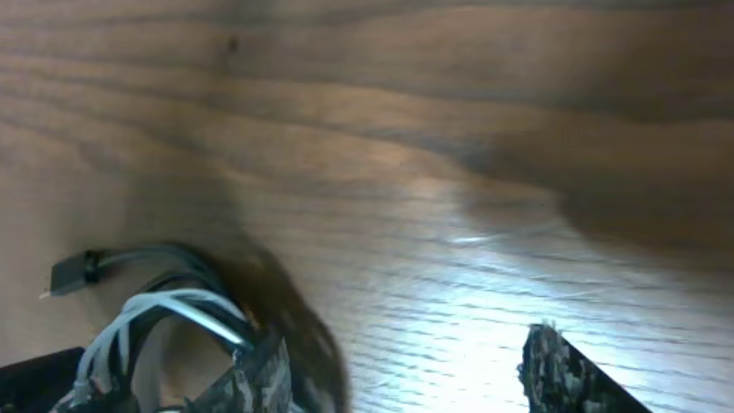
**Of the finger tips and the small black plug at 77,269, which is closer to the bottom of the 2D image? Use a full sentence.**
The finger tips are closer to the bottom edge than the small black plug at 77,269.

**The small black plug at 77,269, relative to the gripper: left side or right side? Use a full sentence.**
The side of the gripper that the small black plug at 77,269 is on is the left.

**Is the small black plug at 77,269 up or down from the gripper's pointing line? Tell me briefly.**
Shift down.

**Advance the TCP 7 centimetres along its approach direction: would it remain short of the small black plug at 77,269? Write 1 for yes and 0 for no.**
1

